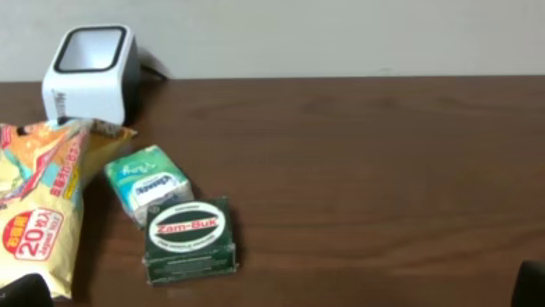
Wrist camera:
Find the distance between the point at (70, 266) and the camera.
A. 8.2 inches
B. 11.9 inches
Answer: B
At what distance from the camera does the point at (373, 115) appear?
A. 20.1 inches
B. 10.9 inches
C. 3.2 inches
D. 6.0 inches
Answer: A
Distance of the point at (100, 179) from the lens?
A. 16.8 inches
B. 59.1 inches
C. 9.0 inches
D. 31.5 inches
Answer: A
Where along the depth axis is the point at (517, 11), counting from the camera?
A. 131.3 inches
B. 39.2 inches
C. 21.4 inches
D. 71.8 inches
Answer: C
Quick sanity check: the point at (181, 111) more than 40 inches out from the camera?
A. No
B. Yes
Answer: A
